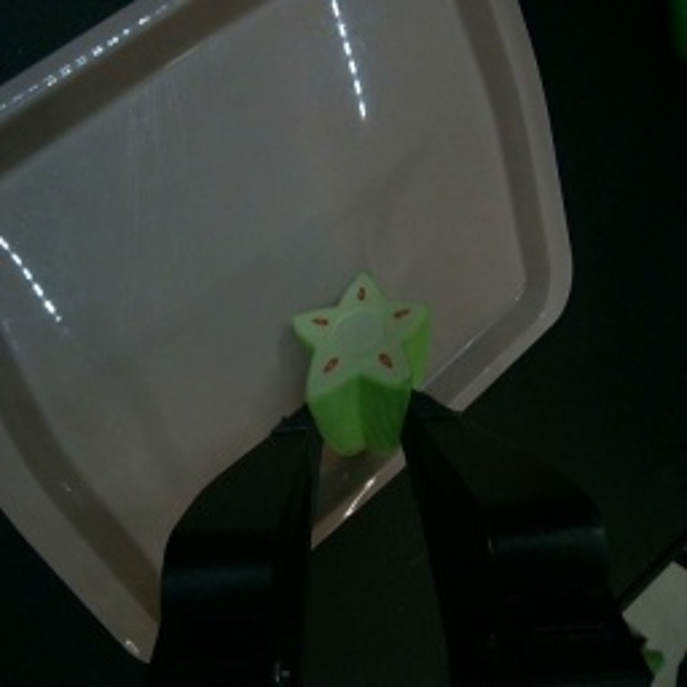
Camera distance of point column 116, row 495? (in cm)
I'd estimate 14.1cm.

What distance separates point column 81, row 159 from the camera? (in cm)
12.4cm or so.

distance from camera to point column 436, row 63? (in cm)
Approximately 15.0cm.

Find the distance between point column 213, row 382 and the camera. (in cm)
Roughly 14.4cm from the viewpoint.

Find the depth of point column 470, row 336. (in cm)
The depth is 17.0cm.

